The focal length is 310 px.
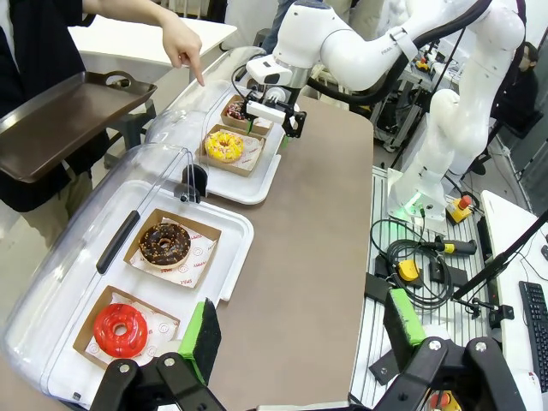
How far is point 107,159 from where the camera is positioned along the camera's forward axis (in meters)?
1.762

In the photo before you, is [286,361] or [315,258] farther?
[315,258]

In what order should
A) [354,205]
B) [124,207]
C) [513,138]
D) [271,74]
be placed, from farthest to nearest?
[513,138] → [354,205] → [271,74] → [124,207]

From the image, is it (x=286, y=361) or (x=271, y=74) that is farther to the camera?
(x=271, y=74)

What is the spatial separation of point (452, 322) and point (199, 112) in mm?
841

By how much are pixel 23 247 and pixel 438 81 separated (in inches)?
111.07

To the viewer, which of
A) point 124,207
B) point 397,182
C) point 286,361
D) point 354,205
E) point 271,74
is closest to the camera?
point 124,207

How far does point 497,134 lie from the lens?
3.147 meters

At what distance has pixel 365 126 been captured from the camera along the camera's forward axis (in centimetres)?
97.7

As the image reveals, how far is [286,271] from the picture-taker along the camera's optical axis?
591mm

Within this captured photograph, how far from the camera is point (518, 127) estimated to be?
179.8cm

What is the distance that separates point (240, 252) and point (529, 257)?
105.0 cm

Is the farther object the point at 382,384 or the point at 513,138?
the point at 513,138

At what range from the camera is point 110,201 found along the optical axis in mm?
392

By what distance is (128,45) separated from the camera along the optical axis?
1138 mm

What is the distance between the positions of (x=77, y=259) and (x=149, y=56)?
3.372 ft

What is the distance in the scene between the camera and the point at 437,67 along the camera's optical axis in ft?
6.363

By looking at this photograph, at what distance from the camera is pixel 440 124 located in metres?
0.768

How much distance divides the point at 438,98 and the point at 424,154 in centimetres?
17.5

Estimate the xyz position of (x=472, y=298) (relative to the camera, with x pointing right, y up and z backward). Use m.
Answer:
(0.608, -0.272, -0.787)

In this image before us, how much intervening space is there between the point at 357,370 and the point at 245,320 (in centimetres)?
31.6

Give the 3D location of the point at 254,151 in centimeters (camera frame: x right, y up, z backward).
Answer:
(-4.7, 14.7, -77.7)

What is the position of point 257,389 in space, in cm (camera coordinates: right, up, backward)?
(-2.6, -28.9, -44.1)
